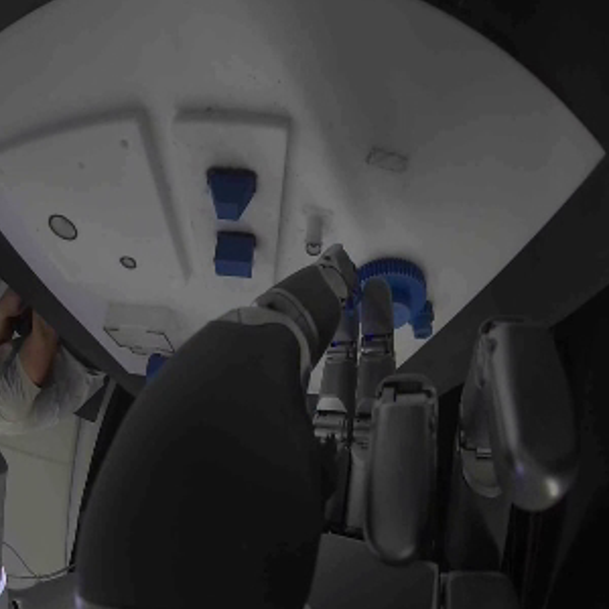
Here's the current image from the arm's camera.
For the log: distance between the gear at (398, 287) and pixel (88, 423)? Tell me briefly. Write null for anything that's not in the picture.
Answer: The real-world distance between the gear at (398, 287) and pixel (88, 423) is approximately 64.0in.
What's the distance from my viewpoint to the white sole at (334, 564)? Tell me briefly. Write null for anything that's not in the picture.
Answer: null
